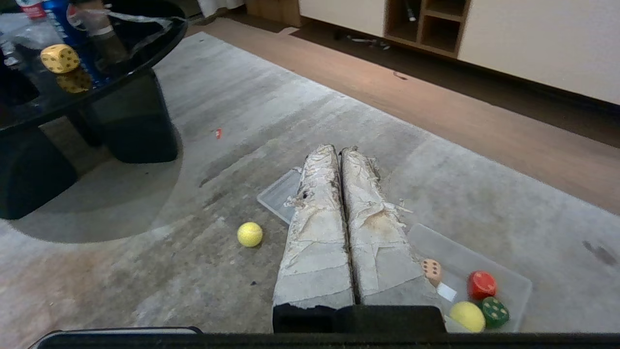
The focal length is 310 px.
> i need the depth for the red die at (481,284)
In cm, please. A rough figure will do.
67 centimetres
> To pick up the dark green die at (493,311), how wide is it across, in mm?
49 millimetres
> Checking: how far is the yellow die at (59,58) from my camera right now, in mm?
704 millimetres
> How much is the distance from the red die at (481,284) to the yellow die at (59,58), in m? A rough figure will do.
1.07 metres
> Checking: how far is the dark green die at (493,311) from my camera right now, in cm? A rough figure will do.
63 centimetres
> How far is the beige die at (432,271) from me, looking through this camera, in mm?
702 millimetres
